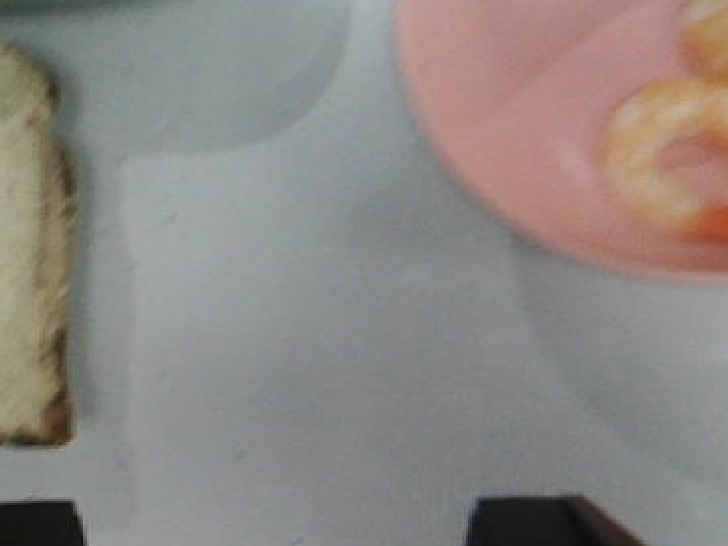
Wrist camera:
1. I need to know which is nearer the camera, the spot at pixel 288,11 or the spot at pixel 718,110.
the spot at pixel 718,110
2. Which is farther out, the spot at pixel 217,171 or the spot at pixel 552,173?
the spot at pixel 217,171
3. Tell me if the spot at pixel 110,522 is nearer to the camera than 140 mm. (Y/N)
N
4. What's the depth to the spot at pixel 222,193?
318 mm
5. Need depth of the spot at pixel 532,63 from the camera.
283 mm
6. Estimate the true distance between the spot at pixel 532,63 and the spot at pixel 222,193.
102 mm
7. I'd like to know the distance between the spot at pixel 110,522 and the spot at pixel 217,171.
116 mm
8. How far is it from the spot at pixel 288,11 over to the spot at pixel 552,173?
109 mm
